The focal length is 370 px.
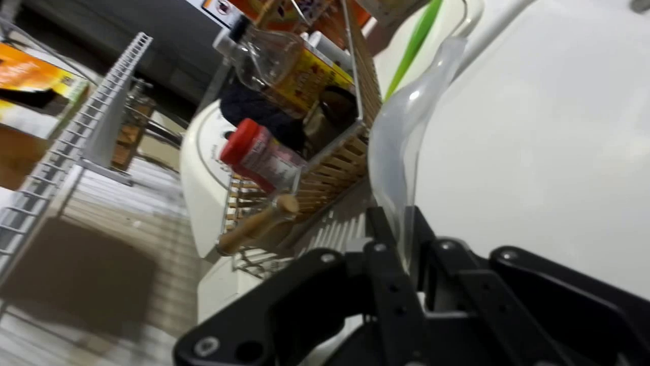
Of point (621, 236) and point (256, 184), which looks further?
point (256, 184)

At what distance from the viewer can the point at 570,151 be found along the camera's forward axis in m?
0.282

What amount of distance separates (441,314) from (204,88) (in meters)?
1.354

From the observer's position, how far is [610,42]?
0.295 m

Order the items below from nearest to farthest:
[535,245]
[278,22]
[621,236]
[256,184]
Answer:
[621,236] → [535,245] → [256,184] → [278,22]

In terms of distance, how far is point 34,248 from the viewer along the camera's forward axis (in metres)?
0.659

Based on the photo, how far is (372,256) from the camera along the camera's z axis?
12.1cm

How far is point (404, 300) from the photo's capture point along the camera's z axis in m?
0.092

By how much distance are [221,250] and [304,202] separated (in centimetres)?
13.5

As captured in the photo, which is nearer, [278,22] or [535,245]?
[535,245]

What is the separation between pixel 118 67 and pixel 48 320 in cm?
43.8

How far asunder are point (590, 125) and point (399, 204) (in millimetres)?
213

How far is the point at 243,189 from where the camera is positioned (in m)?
0.532

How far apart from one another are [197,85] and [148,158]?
1.316ft

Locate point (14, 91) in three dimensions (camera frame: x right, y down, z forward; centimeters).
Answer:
(-42.4, -12.8, 50.4)

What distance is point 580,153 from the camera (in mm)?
275

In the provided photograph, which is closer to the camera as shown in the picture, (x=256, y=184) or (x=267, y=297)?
(x=267, y=297)

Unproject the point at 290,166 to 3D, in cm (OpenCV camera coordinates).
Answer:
(-4.8, -2.4, 47.4)

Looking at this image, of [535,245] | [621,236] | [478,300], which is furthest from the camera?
[535,245]

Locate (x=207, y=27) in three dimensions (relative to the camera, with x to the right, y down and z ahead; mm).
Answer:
(-377, -497, 1167)

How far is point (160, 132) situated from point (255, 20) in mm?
596

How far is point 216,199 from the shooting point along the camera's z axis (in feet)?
1.841

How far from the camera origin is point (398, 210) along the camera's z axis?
15.6 centimetres
